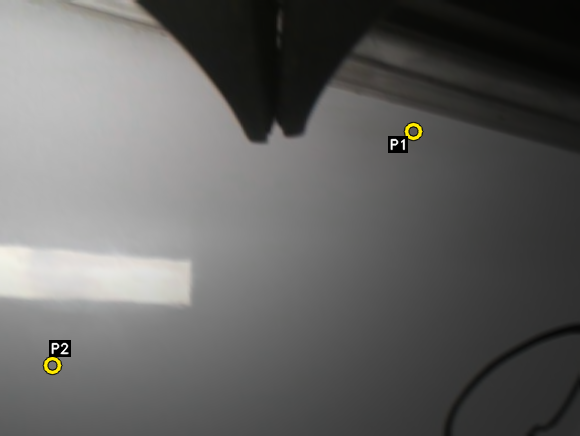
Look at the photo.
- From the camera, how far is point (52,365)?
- 8.4 in.
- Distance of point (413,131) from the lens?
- 8.4 in.
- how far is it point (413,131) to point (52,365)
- 6.7 in.
